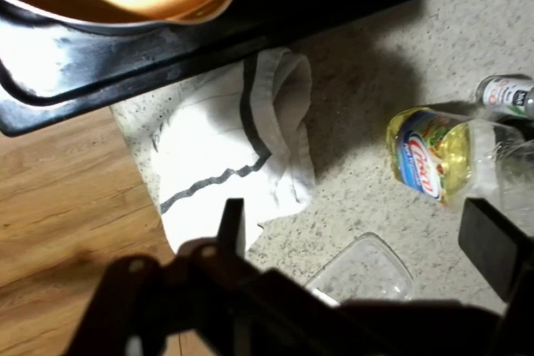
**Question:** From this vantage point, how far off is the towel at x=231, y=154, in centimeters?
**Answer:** 43.9 cm.

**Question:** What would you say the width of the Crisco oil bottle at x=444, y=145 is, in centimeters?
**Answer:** 14.1 cm.

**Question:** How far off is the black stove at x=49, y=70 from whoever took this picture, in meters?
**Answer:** 0.353 m.

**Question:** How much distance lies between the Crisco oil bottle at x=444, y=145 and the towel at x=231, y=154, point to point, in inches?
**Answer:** 9.2 in.

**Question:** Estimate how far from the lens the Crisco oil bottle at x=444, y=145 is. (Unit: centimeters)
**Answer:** 43.6 cm.

